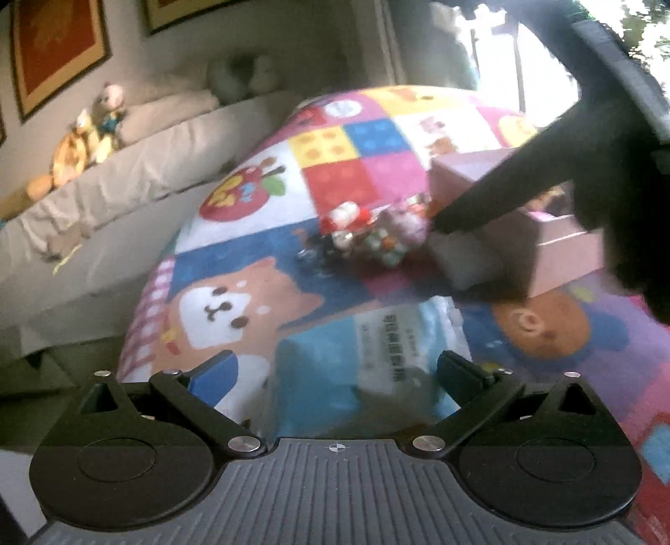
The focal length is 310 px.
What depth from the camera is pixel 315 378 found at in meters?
0.15

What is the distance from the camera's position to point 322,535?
37 millimetres

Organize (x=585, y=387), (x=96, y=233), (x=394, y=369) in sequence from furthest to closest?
(x=96, y=233) → (x=394, y=369) → (x=585, y=387)

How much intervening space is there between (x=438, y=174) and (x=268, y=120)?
3.179 feet

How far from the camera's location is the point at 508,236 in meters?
0.23

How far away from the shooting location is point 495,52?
2126 mm

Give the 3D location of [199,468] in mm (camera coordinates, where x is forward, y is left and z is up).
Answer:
(50, 28, -39)

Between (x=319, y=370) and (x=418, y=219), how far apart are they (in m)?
0.17

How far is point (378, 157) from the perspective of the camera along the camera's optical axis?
0.48 meters

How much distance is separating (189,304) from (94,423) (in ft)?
0.83

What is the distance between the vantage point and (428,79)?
3.238 feet

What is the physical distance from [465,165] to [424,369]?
30.4 centimetres

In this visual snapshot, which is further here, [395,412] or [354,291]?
[354,291]

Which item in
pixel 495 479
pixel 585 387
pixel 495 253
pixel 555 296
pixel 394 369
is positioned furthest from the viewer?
pixel 495 253

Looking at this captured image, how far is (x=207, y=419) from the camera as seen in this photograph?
7.0 centimetres

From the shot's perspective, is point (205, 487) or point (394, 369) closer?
point (205, 487)

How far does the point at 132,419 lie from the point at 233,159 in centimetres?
120.4

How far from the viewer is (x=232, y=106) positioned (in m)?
1.05

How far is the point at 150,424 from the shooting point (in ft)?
0.20

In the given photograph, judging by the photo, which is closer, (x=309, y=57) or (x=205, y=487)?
(x=205, y=487)

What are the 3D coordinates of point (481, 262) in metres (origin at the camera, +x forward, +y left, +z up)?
(0.243, -0.121, 0.012)

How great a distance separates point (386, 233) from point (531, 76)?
2.89 metres

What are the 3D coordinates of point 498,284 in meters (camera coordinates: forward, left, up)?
(0.241, -0.138, -0.006)
